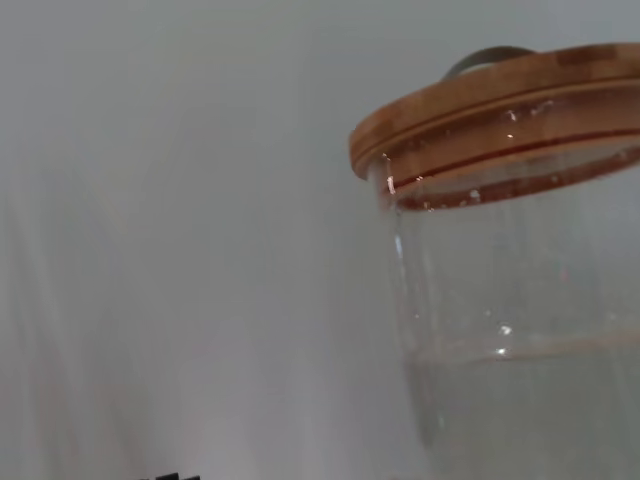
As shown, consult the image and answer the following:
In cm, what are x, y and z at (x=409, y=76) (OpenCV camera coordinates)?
(5.3, -10.7, 39.3)

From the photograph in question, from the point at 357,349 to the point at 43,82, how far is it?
12.19 inches

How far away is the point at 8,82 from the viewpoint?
47.2cm

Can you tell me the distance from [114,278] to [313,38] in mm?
224

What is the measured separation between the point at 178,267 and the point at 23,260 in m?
0.129

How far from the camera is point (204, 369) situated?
43.3 centimetres

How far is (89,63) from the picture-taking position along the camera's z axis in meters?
0.452

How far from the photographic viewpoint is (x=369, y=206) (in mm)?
401

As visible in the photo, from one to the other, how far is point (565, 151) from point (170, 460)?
34.8 centimetres

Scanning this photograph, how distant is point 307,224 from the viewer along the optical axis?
411mm

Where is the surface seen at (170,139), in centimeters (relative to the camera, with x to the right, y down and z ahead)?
(-11.2, -7.3, 43.7)

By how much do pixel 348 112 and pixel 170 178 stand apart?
0.452 ft

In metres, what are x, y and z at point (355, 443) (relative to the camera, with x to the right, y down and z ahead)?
(0.019, 0.134, 0.404)

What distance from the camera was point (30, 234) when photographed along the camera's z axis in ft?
1.532

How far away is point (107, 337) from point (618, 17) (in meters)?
0.404

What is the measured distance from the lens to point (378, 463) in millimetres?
399

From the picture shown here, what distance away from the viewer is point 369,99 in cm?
39.9

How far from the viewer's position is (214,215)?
42.9 centimetres
